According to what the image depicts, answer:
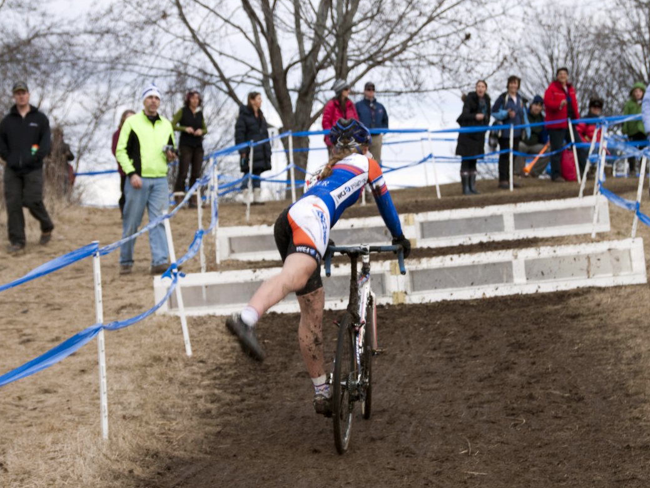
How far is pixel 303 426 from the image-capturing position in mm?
6857

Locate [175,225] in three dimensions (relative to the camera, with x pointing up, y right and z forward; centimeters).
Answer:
(33, -260, 1663)

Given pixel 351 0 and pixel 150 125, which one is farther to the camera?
pixel 351 0

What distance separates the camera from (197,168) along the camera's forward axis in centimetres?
1680

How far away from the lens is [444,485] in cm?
539

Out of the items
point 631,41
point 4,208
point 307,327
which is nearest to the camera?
point 307,327

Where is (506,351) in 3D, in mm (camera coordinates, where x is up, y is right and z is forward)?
(-935, 1586, 8337)

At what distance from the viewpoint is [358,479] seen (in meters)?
5.59

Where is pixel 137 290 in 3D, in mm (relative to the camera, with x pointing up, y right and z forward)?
(-575, -2300, 11721)

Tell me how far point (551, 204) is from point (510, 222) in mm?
581

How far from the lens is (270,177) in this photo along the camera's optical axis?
52.5ft

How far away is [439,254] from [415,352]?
3.89 meters

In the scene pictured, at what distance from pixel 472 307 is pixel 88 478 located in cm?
535

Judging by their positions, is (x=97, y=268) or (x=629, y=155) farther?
(x=629, y=155)

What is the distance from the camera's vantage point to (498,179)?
20.3 meters

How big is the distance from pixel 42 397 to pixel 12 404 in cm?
26

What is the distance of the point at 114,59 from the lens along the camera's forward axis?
2302cm

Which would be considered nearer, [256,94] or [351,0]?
[256,94]

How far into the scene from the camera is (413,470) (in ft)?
18.7

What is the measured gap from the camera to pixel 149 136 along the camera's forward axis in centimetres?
1180

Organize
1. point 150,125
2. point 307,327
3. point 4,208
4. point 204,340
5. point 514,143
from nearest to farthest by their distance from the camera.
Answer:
point 307,327 → point 204,340 → point 150,125 → point 4,208 → point 514,143

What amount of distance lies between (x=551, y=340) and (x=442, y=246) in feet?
14.4

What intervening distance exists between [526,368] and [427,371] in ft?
2.69
